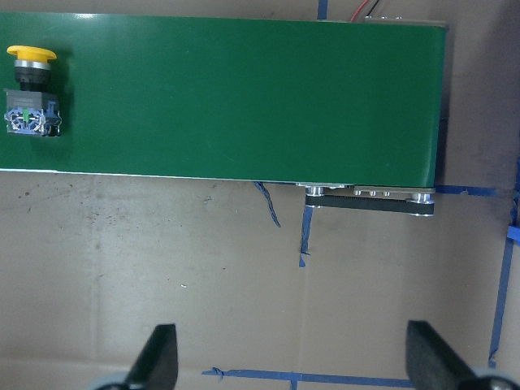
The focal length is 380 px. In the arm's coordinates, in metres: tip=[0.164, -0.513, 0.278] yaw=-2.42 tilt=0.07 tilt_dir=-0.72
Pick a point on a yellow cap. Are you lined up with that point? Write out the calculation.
Yellow cap: pixel (28, 53)
Going straight down, the gripper lands at: (275, 234)
Offset right in the image: about -0.224 m
Offset up in the image: about 0.185 m
Image right, in the arm's axes = (cos(yaw), sin(yaw)) = (cos(-2.42), sin(-2.42)) = (-0.751, -0.661)
Image up, in the arm's axes = (-sin(yaw), cos(yaw)) = (0.661, -0.751)
Move = offset right * image right + offset up * image up = -0.224 * (-0.751, -0.661) + 0.185 * (0.661, -0.751) = (0.291, 0.009) m
New position = tip + move = (0.164, -0.513) + (0.291, 0.009) = (0.455, -0.504) m
Length of the move = sqrt(0.291^2 + 0.009^2) = 0.291 m
Lined up (within 0.02 m)? 0.291 >= 0.02, so no
